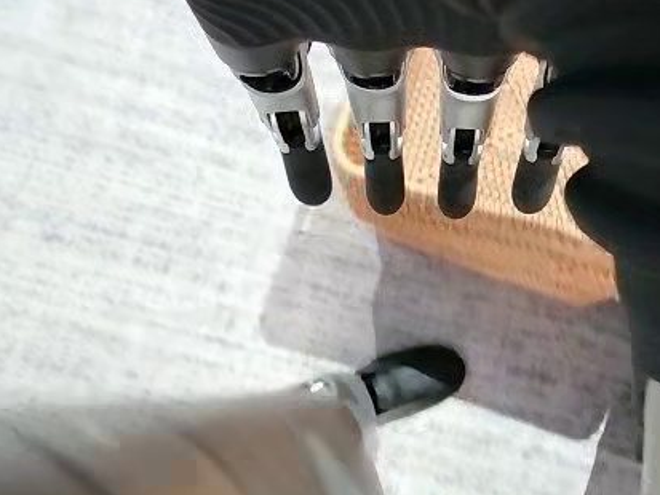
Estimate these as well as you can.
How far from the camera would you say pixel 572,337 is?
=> 510 millimeters
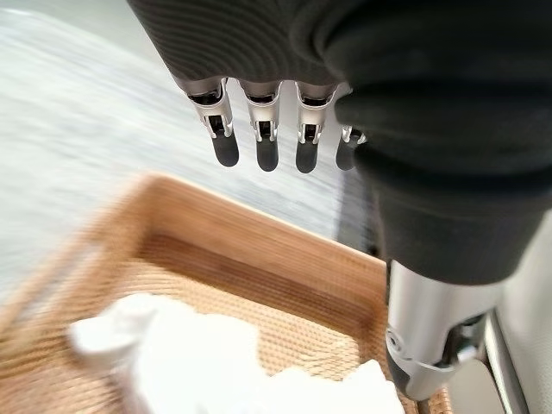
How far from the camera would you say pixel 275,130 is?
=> 163 millimeters
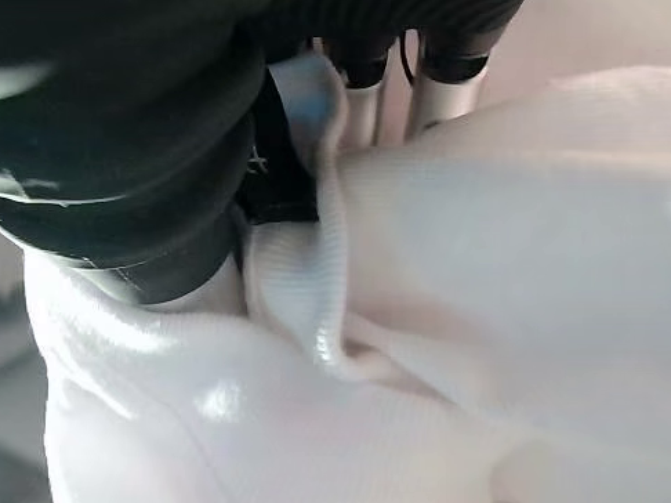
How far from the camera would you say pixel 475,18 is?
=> 90 millimeters
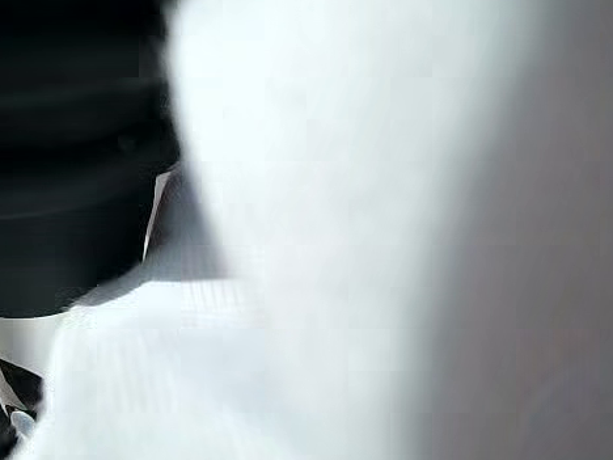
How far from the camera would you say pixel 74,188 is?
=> 57 millimeters
